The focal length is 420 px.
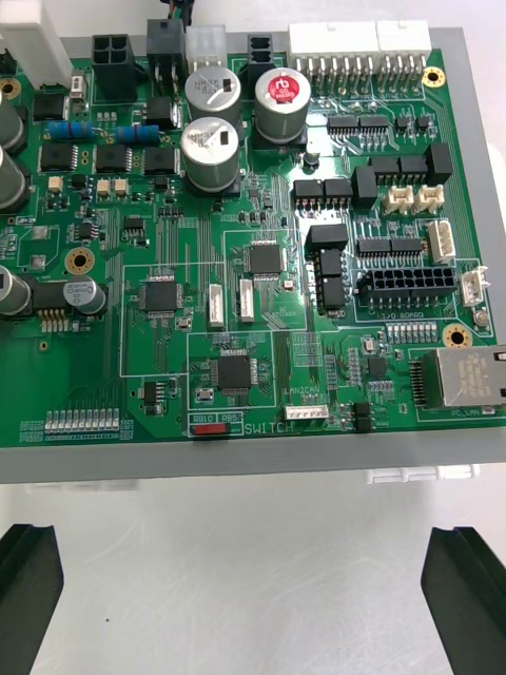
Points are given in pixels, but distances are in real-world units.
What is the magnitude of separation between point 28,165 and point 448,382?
0.149 meters

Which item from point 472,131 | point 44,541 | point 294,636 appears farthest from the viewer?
point 294,636

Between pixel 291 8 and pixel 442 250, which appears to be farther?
pixel 291 8

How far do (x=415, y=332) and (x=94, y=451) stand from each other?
10.3 centimetres

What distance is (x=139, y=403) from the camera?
12.3 centimetres

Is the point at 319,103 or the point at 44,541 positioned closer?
the point at 44,541

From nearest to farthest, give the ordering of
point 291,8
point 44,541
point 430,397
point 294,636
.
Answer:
point 44,541 → point 430,397 → point 294,636 → point 291,8

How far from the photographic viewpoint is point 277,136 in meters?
0.136

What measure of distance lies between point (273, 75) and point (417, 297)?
8.3 cm

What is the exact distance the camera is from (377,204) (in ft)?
0.452

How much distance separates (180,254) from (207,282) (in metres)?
0.012

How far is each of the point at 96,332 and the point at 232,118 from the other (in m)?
0.080

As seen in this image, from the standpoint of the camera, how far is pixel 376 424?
122mm

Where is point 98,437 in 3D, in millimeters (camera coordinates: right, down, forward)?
(-43, 29, 120)

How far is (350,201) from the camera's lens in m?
0.136

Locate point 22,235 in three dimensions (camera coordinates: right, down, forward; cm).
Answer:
(-7.2, -3.3, 13.2)

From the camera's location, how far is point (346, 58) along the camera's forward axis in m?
0.141

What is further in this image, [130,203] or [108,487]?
[108,487]

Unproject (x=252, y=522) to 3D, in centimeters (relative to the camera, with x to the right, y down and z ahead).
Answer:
(0.3, 11.6, 26.1)

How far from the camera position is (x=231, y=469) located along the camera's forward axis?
119mm

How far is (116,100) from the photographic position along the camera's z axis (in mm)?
145

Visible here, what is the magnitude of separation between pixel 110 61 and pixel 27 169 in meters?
0.044

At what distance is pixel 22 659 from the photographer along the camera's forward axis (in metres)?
0.077
